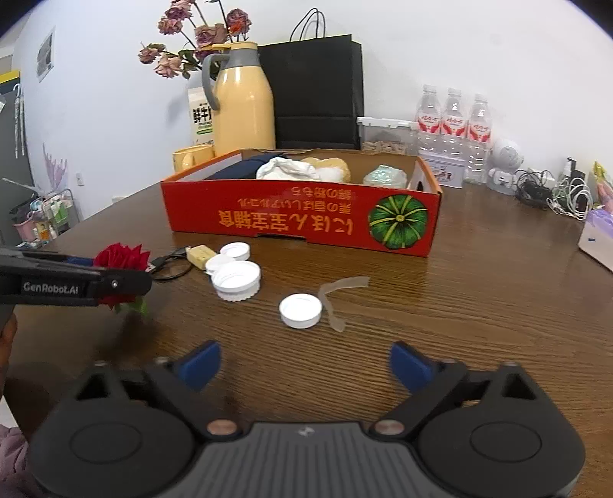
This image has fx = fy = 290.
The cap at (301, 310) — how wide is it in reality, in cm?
3.0 centimetres

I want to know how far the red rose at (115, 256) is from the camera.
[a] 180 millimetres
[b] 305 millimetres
a

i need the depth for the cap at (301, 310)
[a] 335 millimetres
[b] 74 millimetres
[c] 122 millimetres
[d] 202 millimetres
d

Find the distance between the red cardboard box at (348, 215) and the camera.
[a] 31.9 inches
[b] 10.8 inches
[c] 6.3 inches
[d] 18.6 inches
b

